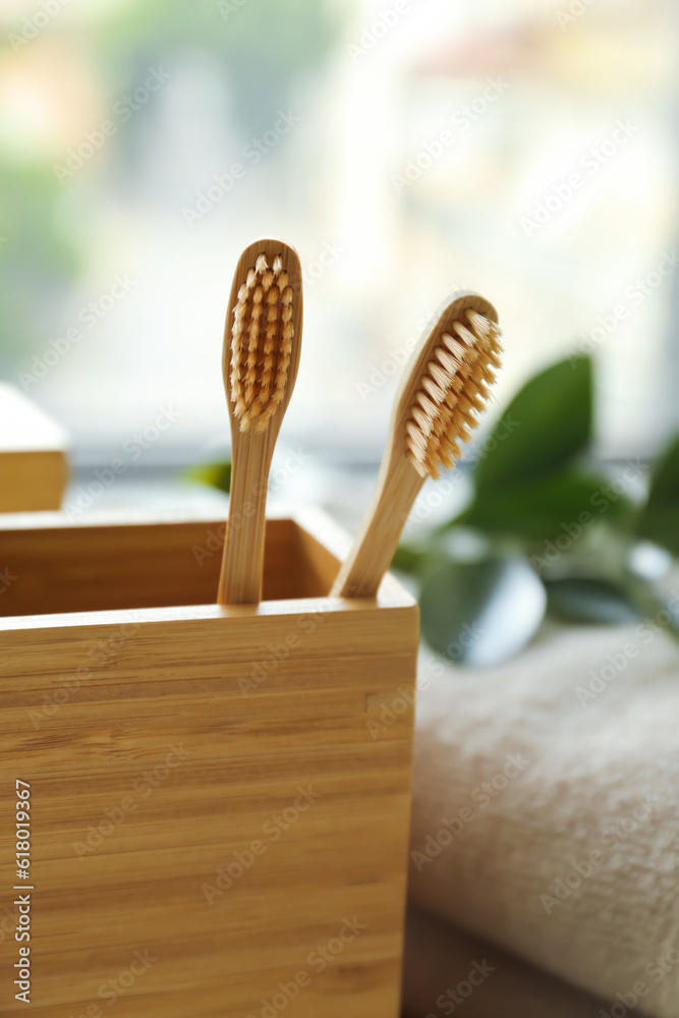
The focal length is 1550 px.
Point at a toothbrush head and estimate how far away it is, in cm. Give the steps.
Pixel: (263, 334)
Edges: (255, 430), (271, 240)
Size in pixels = √((271 - 255)² + (430 - 240)²) = 191 px
Actual size ≈ 3.0 cm
Distance = focal length × actual size / size in pixels = 1550 × 3.0 / 191 = 24.3 cm
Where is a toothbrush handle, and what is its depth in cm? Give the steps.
Pixel: (245, 520)
Edges: (237, 604), (256, 433)
Size in pixels = √((256 - 237)² + (604 - 433)²) = 172 px
Actual size ≈ 2.9 cm
Distance = focal length × actual size / size in pixels = 1550 × 2.9 / 172 = 26.1 cm
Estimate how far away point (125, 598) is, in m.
0.304
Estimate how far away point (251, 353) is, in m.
0.247
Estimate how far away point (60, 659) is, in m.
0.246
